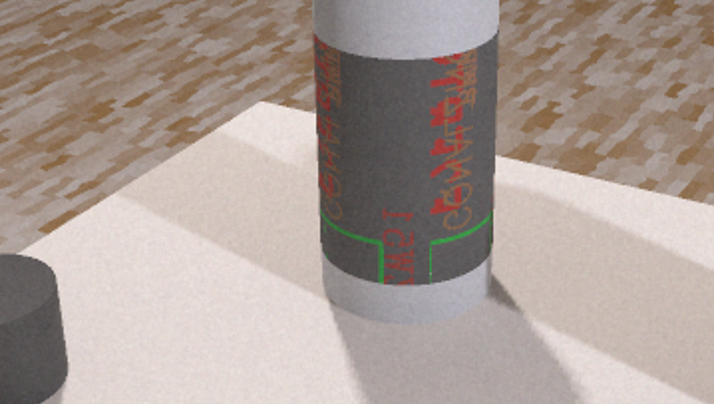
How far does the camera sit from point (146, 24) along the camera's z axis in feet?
8.224

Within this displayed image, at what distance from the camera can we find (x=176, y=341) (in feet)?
1.423

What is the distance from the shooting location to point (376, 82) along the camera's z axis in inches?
15.78

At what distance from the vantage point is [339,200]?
42.9 centimetres

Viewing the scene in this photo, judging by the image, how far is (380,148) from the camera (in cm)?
41.1

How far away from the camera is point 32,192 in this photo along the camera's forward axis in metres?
1.905
